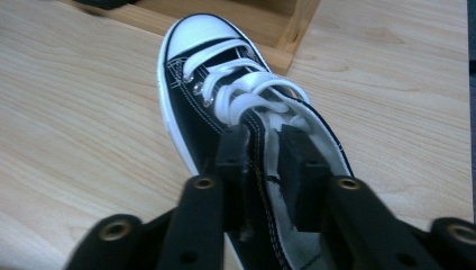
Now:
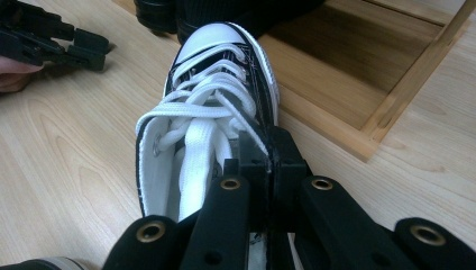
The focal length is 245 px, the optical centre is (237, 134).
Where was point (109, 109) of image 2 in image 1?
out of view
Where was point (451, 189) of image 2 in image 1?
[357, 81]
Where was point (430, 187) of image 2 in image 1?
[341, 83]
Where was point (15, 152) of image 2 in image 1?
out of view
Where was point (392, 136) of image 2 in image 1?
[302, 51]
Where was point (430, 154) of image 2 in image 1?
[335, 59]
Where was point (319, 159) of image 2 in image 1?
hidden
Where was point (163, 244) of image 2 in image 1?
on the gripper
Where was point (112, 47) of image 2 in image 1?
out of view
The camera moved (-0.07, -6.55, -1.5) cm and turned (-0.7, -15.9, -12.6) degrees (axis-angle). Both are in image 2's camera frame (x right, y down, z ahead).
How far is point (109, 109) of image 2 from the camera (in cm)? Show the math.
Same point in image 1: out of view, so can't triangulate
Depth ≈ 29.2 cm
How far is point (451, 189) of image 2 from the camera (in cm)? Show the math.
Same point in image 1: (357, 81)
Lens distortion: small
Without the rotation = (357, 81) rotated by (0.7, 15.9, 12.6) degrees = (470, 108)
Parallax in y = 108 - 189 = -81 px
Pixels from centre = 108 - 134 = -26 px
Depth = (focal length * move down - pixels from centre * move ahead) / parallax = (245 * (-6.55) - (-26) * (-1.5)) / (-81) = (-1604.75 - 39) / (-81) = -1643.75 / (-81) = 20.3 cm
